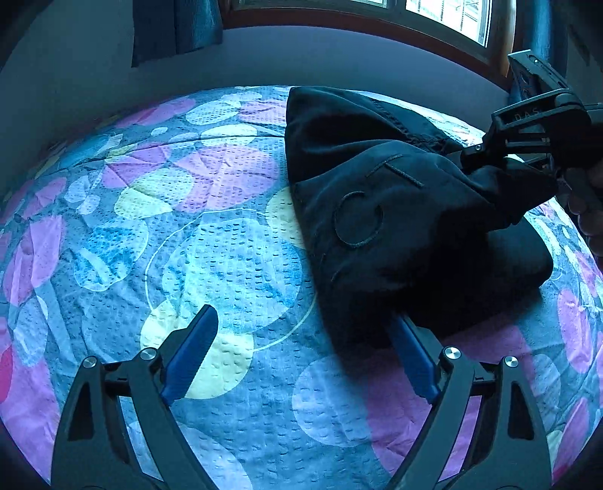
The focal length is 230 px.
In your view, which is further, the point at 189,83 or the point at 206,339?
the point at 189,83

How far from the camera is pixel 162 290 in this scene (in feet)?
0.515

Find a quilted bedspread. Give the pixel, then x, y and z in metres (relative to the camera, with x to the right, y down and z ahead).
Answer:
(211,241), at (-0.078, -0.004, 0.195)

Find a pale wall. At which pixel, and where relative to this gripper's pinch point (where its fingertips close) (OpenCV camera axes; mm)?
(263, 56), offset (-116, -621, 412)

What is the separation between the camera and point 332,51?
1.767 feet

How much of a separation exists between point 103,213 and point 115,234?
60 millimetres

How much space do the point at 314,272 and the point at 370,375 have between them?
8.8 centimetres

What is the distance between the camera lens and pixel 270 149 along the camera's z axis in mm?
302

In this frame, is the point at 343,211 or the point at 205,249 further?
the point at 205,249

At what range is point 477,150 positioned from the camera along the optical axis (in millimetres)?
135

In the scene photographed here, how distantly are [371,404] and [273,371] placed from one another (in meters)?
0.063

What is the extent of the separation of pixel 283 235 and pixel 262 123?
24.4 cm

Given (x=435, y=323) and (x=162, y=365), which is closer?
(x=162, y=365)

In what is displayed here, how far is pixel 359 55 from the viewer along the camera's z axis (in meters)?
0.543

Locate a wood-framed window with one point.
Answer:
(445, 19)

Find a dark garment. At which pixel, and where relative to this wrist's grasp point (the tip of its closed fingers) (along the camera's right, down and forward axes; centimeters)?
(377, 210), offset (4.2, -5.4, -0.9)

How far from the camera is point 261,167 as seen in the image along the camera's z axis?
27.3cm

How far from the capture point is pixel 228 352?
130 mm

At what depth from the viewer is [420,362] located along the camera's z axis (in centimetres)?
7.1

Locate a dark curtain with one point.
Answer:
[173, 26]

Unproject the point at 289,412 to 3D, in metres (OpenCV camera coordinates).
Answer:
(-0.006, 0.094, 0.108)

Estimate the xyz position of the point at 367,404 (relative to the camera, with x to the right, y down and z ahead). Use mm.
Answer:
(40, 95, 111)
